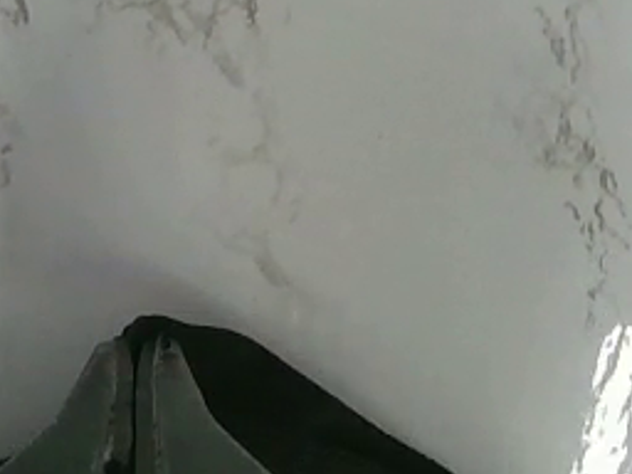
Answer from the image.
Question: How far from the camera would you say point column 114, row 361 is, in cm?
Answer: Somewhere near 12.8 centimetres.

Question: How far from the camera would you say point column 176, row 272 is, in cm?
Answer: Its depth is about 15.8 centimetres.

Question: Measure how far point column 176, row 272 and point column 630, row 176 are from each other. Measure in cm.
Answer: Roughly 8.1 centimetres.

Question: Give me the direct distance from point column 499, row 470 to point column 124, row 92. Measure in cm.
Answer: I get 9.5 centimetres.

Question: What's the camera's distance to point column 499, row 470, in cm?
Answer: That's 18.1 centimetres.

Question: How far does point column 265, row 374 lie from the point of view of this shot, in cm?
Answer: I'd say 16.4 centimetres.

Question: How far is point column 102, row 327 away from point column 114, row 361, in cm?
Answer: approx 2.9 centimetres

